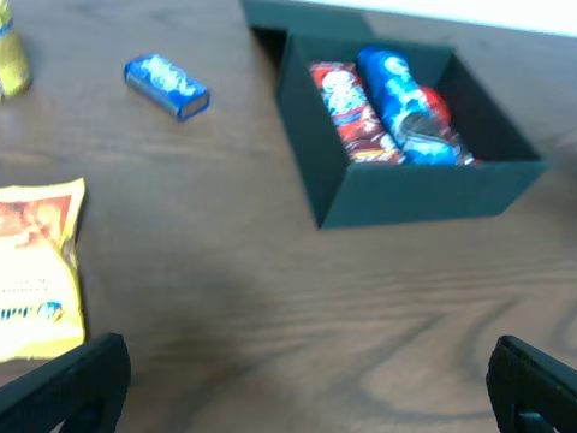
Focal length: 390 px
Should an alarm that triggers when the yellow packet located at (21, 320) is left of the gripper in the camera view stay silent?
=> no
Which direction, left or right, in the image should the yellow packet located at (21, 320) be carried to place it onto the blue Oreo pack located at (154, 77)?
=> right
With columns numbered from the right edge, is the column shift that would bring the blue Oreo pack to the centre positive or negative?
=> negative
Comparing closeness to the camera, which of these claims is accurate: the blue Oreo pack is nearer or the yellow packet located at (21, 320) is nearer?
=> the yellow packet is nearer
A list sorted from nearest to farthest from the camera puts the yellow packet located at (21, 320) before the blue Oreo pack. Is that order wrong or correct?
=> correct
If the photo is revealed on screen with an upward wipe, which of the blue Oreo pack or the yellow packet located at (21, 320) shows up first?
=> the yellow packet
